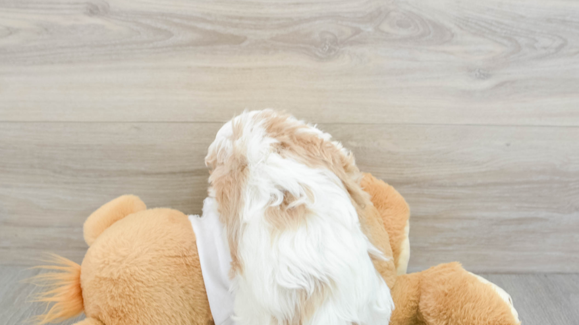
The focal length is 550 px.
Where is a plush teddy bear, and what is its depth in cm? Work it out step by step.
Pixel: (181, 318)
Endpoints: (39, 295), (517, 315)
Span in the image = sqrt((517 - 39)^2 + (315 - 295)^2) = 478 px
Physical span ≈ 43.0 cm
Depth = focal length * physical span / span in the image = 550 * 43.0 / 478 = 49.5 cm
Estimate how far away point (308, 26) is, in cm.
54.7
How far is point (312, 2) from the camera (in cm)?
53.9
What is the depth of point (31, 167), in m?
0.615
